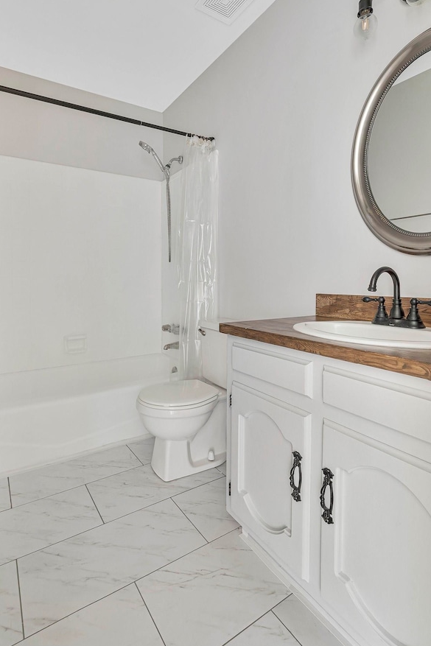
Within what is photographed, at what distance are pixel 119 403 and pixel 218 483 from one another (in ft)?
2.61

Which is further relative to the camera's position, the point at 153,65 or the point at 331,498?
the point at 153,65

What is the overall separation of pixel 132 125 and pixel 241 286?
5.64 ft

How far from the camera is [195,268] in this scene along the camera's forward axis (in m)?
2.32

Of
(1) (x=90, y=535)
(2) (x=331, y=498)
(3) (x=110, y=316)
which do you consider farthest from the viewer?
(3) (x=110, y=316)

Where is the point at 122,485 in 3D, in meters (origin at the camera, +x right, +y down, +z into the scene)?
(-0.47, 0.82, 1.89)

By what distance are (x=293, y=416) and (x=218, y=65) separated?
2.20 metres

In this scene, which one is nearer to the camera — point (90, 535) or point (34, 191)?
point (90, 535)

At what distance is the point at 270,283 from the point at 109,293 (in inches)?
58.4

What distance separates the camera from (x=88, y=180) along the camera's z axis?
9.11 ft

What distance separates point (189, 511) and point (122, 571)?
1.34 ft

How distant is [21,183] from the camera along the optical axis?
2524 millimetres

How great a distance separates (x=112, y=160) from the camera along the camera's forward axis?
2.87 m

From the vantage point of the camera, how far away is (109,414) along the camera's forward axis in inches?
89.7

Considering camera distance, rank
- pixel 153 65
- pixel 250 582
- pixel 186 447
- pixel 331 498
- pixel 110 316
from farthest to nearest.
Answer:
pixel 110 316 > pixel 153 65 > pixel 186 447 > pixel 250 582 > pixel 331 498

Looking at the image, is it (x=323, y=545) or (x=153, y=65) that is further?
(x=153, y=65)

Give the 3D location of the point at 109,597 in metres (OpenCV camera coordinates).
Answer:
(-0.34, 0.89, 1.21)

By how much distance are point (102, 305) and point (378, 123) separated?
2199 millimetres

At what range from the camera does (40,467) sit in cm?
206

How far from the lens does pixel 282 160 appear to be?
1.80 meters

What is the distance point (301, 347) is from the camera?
103 centimetres

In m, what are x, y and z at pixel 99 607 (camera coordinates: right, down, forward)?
(-0.36, 0.89, 1.17)

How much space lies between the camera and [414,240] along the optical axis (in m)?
1.22
